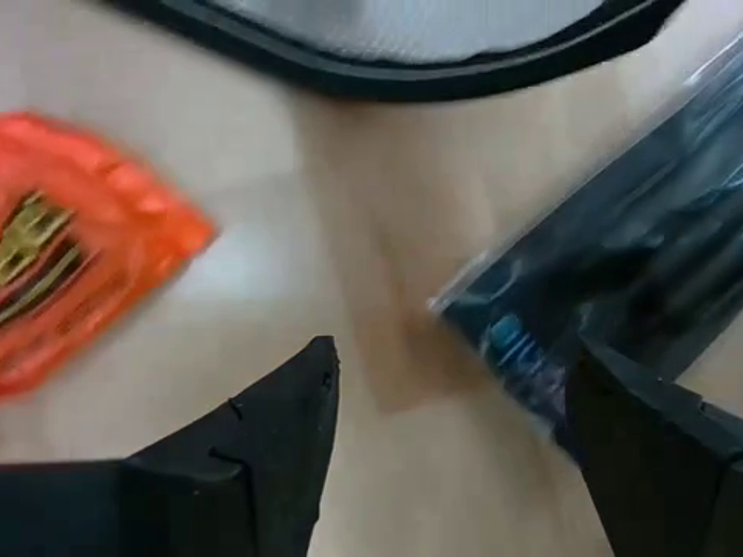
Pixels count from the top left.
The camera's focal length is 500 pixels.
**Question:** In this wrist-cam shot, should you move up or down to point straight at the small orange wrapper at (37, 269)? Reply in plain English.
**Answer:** For pointing at the small orange wrapper at (37, 269), the required shift in the wrist image is up.

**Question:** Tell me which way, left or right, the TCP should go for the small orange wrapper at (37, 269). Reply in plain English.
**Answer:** To bring the tool in line with the small orange wrapper at (37, 269), nudge it left.

